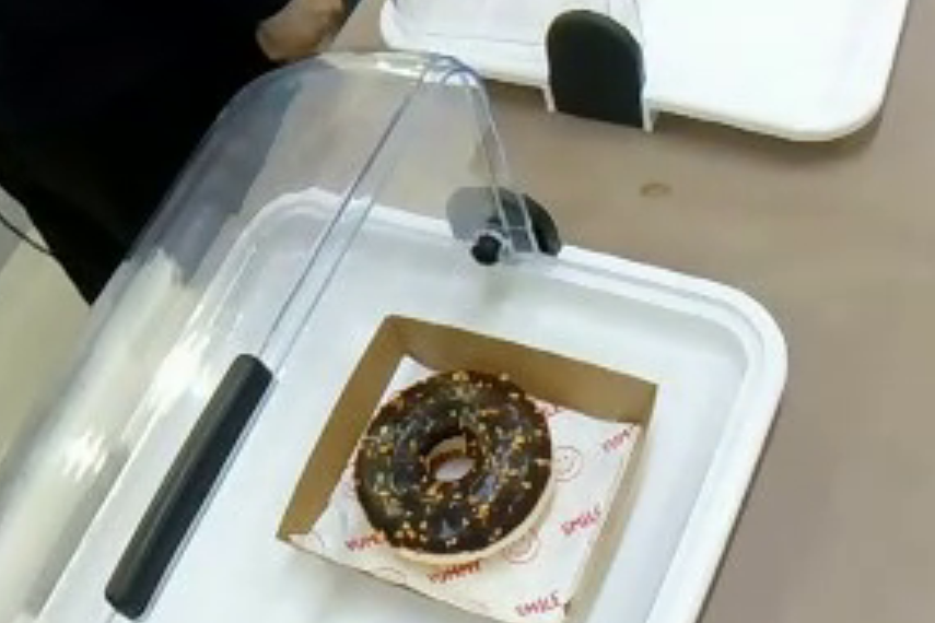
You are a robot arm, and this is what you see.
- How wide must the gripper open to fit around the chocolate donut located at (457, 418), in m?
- Approximately 0.09 m.
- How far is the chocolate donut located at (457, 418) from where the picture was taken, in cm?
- Approximately 55 cm.
